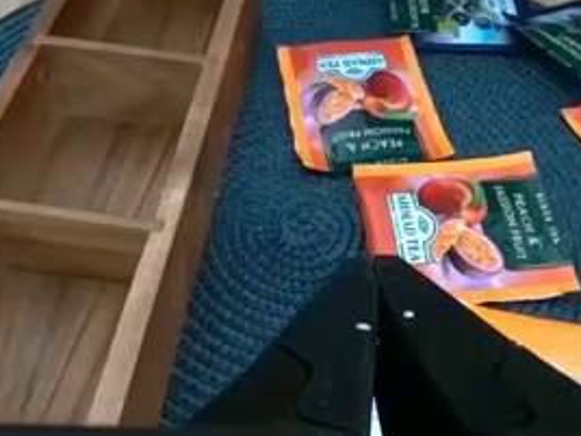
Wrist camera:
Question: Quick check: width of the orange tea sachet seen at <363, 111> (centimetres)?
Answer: 6.4 cm

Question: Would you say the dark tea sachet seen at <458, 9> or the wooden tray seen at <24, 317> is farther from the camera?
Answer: the dark tea sachet

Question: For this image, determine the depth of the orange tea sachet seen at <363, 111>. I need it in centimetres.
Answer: 30.8 cm

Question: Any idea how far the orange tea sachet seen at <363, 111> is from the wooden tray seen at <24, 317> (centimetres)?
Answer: 16.0 cm

